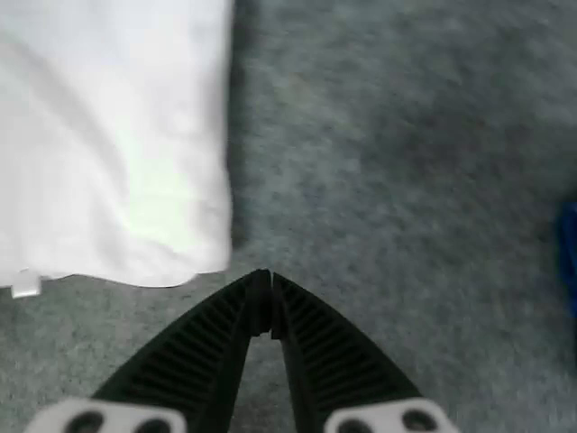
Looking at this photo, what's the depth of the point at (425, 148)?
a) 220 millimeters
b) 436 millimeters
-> a)
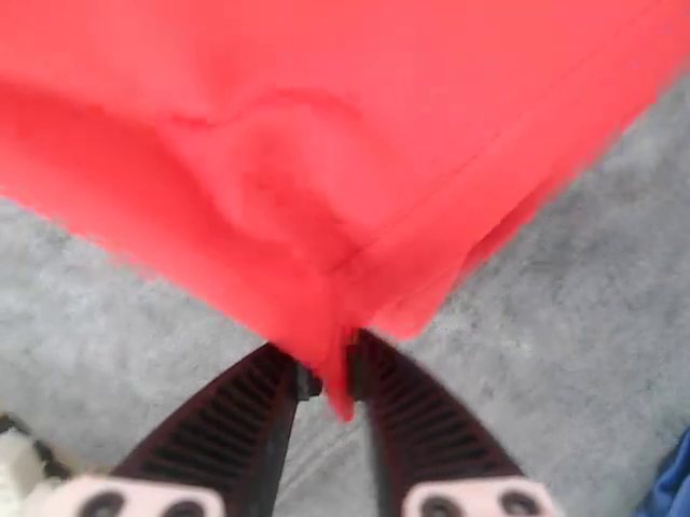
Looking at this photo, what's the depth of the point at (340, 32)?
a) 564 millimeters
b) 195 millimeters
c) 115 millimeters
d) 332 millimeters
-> c)
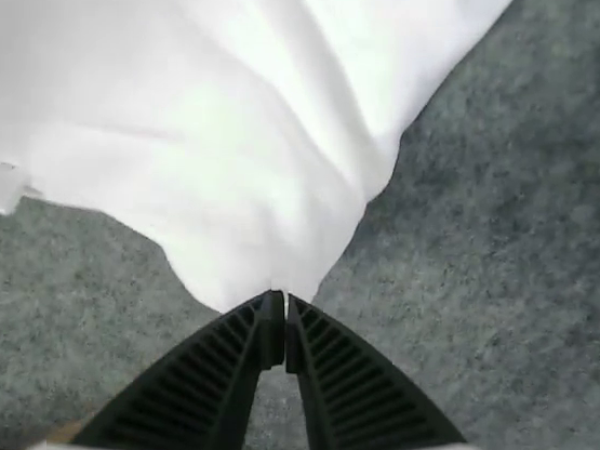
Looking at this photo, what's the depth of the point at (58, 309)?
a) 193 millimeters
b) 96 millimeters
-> a)
